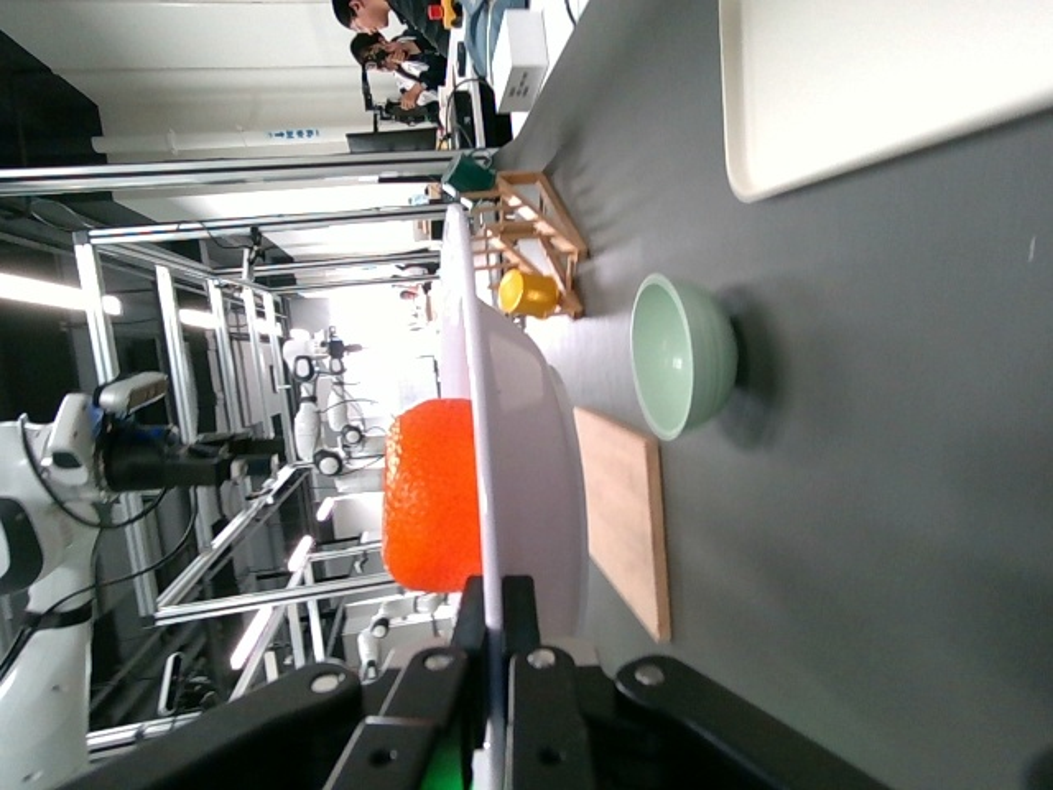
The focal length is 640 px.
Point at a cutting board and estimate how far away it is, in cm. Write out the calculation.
Pixel: (619, 456)
Edges: (615, 424), (637, 617)
Size in the image = sqrt((637 - 615)^2 + (617 - 424)^2) = 194 px
True size ≈ 24.9 cm
Distance = focal length * true size / size in the image = 640 * 24.9 / 194 = 82.1 cm
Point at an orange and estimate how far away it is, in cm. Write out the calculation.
Pixel: (433, 552)
Edges: (424, 403), (433, 592)
Size in the image = sqrt((433 - 424)^2 + (592 - 403)^2) = 189 px
True size ≈ 6.3 cm
Distance = focal length * true size / size in the image = 640 * 6.3 / 189 = 21.3 cm
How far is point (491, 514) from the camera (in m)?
0.155
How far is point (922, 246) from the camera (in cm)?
31.5
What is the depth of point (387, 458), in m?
0.217
